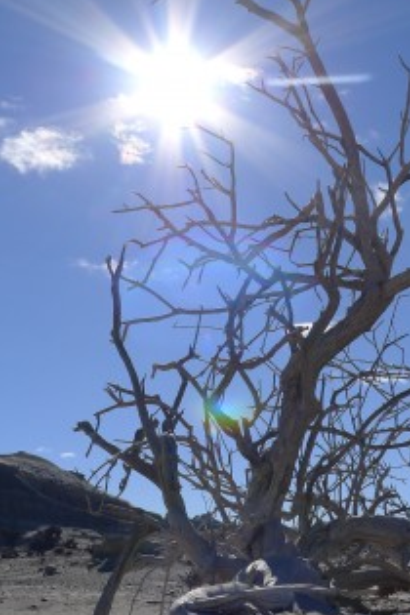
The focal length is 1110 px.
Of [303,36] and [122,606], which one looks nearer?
[303,36]

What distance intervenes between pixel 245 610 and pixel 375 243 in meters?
2.14

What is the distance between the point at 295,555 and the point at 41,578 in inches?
391

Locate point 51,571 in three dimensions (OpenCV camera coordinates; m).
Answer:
(-2.07, 3.55, 15.25)

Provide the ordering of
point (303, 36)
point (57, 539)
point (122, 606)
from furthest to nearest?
point (57, 539) → point (122, 606) → point (303, 36)

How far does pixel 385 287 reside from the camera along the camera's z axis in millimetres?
5860

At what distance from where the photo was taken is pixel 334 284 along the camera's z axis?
5.99 meters

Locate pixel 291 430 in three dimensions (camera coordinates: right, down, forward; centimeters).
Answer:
(47, 67, 611)

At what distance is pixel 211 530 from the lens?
22.1 feet

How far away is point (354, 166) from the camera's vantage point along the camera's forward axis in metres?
5.68

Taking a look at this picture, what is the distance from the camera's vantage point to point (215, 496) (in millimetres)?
6836

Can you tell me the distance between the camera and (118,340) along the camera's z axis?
642 cm

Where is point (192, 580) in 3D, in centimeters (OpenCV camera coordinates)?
(-7, 153, 635)

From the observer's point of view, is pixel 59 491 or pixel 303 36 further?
pixel 59 491

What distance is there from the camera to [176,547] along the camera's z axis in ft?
21.5

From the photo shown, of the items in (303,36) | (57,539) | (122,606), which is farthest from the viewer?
(57,539)

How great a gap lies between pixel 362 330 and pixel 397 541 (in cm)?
116

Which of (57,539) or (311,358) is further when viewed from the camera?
(57,539)

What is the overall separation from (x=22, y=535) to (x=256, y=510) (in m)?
13.3

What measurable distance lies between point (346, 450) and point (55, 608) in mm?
6694

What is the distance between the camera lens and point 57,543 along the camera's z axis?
1803 centimetres

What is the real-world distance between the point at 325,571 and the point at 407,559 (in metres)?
0.53

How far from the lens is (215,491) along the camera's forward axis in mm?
6782
